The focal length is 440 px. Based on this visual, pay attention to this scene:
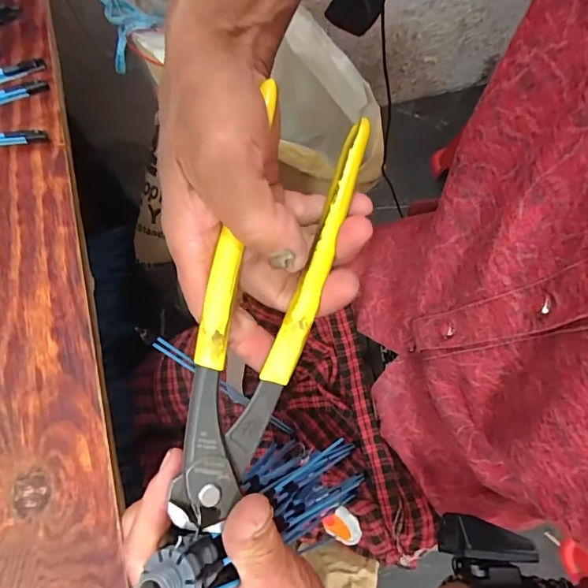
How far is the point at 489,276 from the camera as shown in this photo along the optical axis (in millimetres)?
257

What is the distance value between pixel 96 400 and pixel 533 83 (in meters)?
0.346

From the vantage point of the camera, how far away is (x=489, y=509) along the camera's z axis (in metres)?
0.413

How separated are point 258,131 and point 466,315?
18.0 cm

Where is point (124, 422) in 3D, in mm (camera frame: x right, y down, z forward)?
(-216, 164, 563)

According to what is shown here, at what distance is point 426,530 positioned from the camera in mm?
438

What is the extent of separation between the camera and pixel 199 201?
0.610 ft

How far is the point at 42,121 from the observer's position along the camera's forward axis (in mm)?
400

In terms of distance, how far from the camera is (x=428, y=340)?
32.0cm

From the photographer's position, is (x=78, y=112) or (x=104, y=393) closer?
(x=104, y=393)

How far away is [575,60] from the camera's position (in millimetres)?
200

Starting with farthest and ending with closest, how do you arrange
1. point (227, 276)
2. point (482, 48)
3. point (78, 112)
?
point (482, 48)
point (78, 112)
point (227, 276)

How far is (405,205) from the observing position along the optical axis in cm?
123.4

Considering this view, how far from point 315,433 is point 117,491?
0.241 m

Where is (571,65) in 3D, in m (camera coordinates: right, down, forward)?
(0.127, -0.105, 0.202)

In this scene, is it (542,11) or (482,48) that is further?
(482,48)

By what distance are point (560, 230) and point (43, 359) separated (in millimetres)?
359

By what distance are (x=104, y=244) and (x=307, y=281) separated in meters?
0.851

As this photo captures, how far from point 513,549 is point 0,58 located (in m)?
0.604

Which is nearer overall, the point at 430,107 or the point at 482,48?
the point at 482,48

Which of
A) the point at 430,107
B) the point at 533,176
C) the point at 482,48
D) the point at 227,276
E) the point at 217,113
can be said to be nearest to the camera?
the point at 217,113

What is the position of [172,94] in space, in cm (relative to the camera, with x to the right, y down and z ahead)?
(-5.0, -8.3, 18.3)

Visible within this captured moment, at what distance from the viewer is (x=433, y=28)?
108.9 cm
